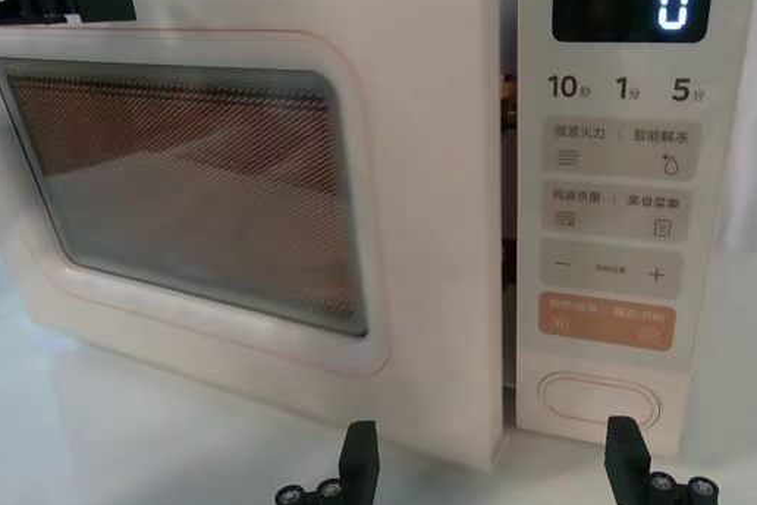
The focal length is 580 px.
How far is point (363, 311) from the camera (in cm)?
27.3
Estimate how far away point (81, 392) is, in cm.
36.0
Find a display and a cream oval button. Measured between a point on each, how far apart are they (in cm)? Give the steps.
Display: at (659, 5), depth ≈ 19.6 cm
Cream oval button: at (574, 395), depth ≈ 28.0 cm
Gap across the image ≈ 15.6 cm
Depth gap = 28.0 - 19.6 = 8.4 cm
Total distance = √(gap across the image² + depth gap²) = √(15.6² + 8.4²) = 17.7 cm
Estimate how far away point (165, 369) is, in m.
0.377
